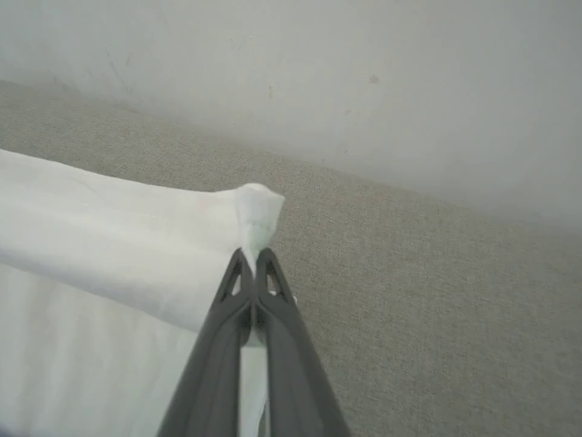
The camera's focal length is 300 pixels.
[request] depth from camera for the spot at (x=74, y=62)
Measure in centimeters.
[reply] Estimated at 44.9 cm.
[request] I'd like to know the distance between the spot at (x=74, y=62) and the spot at (x=418, y=409). Measure in centimeters.
[reply] Straight line: 63.2 cm.
[request] As seen in the photo, which lies farther from the camera: the spot at (x=379, y=228) or the spot at (x=202, y=92)?
[reply] My answer is the spot at (x=202, y=92).
[request] How far into the scene is the spot at (x=443, y=156), counting from the camera, in centimeters?
[reply] It's 42.5 cm away.
[request] Give me the direct distance from the spot at (x=379, y=228) to the spot at (x=202, y=92). Measure in centimeters.
[reply] Approximately 33.1 cm.
